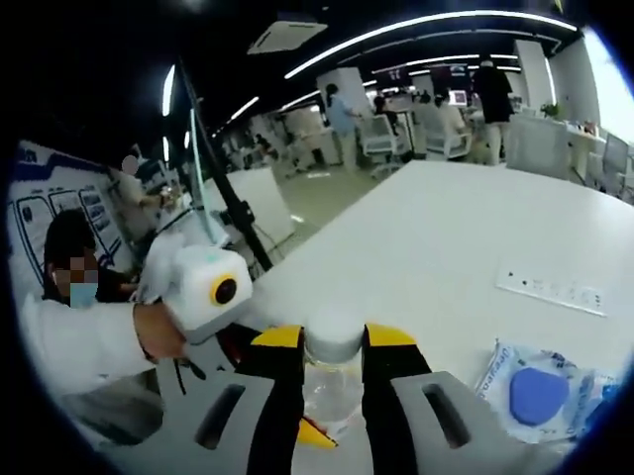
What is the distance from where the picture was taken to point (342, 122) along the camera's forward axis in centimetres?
308.0

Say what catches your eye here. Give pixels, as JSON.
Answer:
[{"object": "white power strip", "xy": [549, 294]}]

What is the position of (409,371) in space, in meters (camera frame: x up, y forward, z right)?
(-0.052, 0.060, 0.030)

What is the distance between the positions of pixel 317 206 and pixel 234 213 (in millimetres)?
2183

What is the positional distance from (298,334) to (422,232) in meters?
0.42

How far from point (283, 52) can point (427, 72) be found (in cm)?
277.4

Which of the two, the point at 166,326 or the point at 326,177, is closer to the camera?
the point at 166,326

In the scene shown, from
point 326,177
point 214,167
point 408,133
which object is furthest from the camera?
point 326,177

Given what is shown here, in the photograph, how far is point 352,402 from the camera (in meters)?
0.20

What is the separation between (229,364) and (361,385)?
0.18 m

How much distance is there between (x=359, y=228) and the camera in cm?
53.6

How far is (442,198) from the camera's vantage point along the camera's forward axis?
538mm

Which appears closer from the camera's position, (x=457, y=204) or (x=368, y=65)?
(x=457, y=204)

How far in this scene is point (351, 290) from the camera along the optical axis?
1.209ft

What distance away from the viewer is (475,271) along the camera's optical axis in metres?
0.30

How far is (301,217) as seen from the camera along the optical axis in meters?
2.51

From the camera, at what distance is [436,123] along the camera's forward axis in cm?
201.7

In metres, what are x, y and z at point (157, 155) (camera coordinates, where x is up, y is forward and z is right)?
(1.511, 2.965, -3.453)
